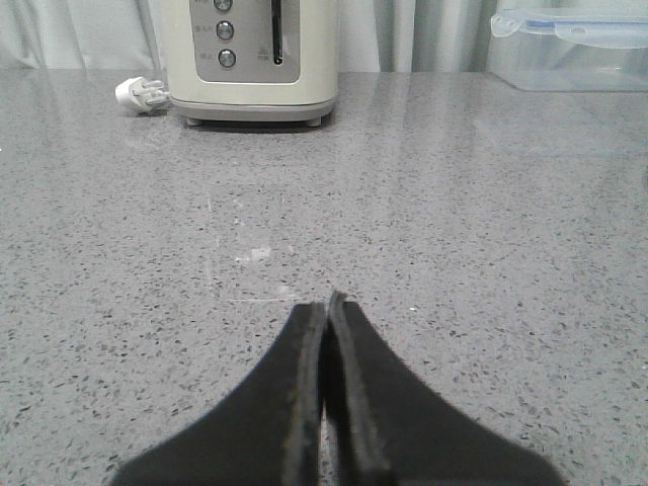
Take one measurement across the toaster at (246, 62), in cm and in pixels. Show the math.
Real size ≈ 13.9 cm
Edge pixels: (167, 62), (337, 62)
Size in pixels = 337 − 167 = 170 px
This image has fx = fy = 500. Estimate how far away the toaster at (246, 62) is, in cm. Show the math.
Depth = focal length × real size ÷ size in pixels = 500 × 13.9 ÷ 170 = 40.9 cm
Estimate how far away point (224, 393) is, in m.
0.180
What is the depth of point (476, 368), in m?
0.194
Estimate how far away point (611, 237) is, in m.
0.284
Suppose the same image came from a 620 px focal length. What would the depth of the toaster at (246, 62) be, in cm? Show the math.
Depth = focal length × real size ÷ size in pixels = 620 × 13.9 ÷ 170 = 50.7 cm
